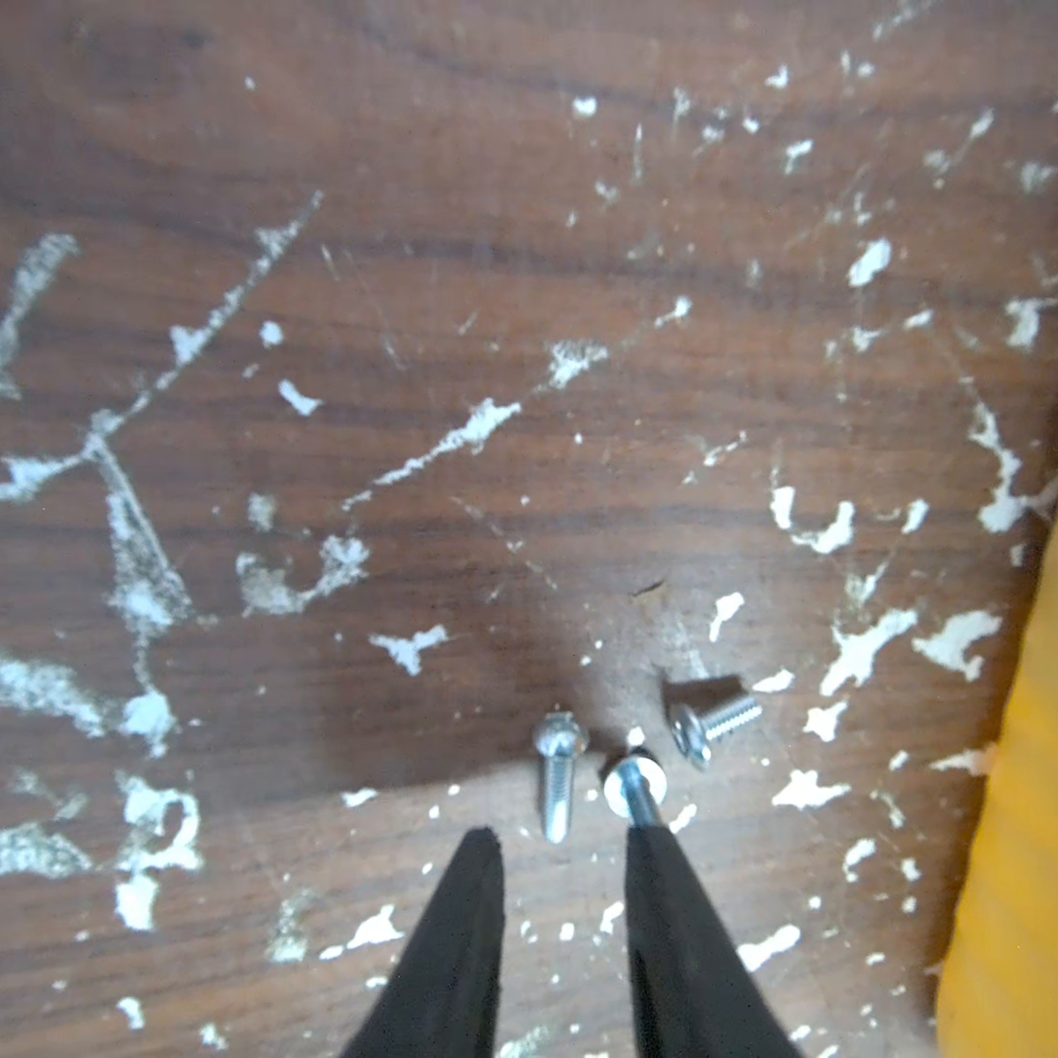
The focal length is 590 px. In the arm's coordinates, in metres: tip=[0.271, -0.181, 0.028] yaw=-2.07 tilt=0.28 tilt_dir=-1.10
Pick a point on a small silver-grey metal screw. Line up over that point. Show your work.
Small silver-grey metal screw: at (559, 736)
Going straight down, the gripper lands at: (543, 795)
Gap right in the picture ≈ 0.002 m
Gap up in the picture ≈ 0.010 m
Picture right, in the arm's axes = (cos(yaw), sin(yaw)) = (cos(-2.07), sin(-2.07)) = (-0.479, -0.878)
Picture up, in the arm's axes = (-sin(yaw), cos(yaw)) = (0.878, -0.479)
Move = gap right × picture right + gap up × picture up = 0.002 × (-0.479, -0.878) + 0.010 × (0.878, -0.479) = (0.008, -0.007) m
Target = tip + move = (0.271, -0.181) + (0.008, -0.007) = (0.279, -0.188) m
Distance to move = √(0.008² + (-0.007)²) = 0.011 m
Lined up before the move (within 0.02 m)? 0.011 < 0.02, so yes
